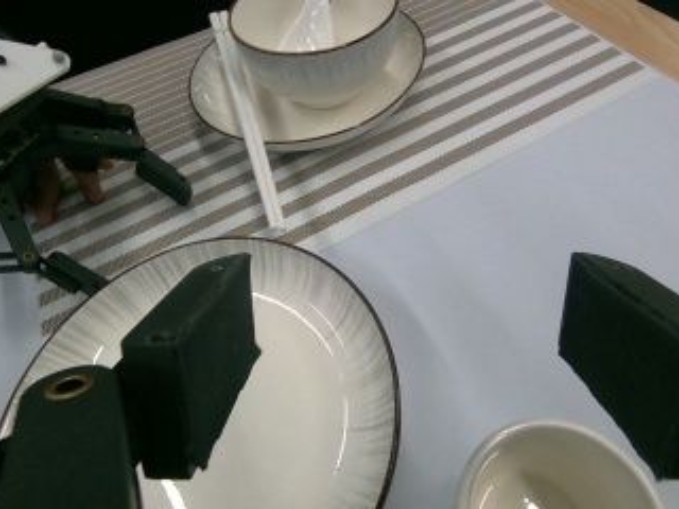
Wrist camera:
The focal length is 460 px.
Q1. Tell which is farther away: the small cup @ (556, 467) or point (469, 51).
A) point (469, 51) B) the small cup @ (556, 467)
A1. A

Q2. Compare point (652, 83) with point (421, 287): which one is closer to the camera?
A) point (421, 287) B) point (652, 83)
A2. A

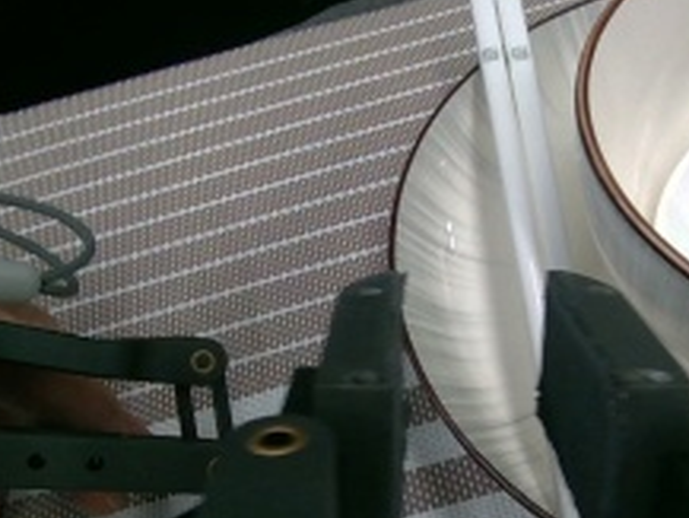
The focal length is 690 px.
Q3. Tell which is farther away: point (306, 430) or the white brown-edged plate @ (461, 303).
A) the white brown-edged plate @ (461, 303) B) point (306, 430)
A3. A

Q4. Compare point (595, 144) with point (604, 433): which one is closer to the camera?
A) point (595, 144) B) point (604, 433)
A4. B

